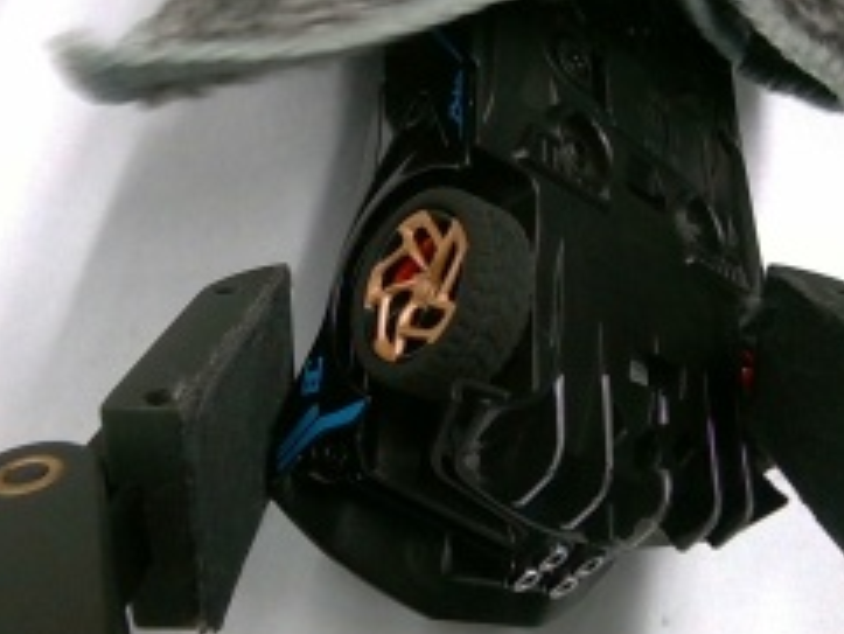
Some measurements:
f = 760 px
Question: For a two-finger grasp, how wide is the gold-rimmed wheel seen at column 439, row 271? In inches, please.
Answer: 0.7 inches

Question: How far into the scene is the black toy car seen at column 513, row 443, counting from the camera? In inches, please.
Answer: 2.8 inches

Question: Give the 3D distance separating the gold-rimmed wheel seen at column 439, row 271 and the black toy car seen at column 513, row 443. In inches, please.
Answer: 0.7 inches

